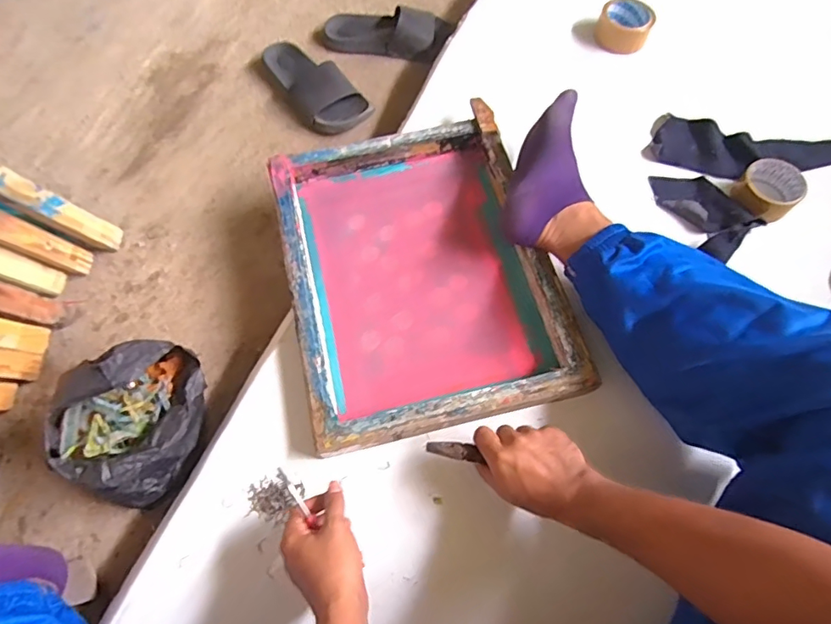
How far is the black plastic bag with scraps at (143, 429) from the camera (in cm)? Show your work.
Edges: (131, 340), (132, 508)
Actual span: about 20.9 cm
Span in the image = sqrt((132 - 131)^2 + (508 - 340)^2) = 168 px
Focal length: about 510 px
Distance = focal length * actual span / span in the image = 510 * 20.9 / 168 = 63.4 cm
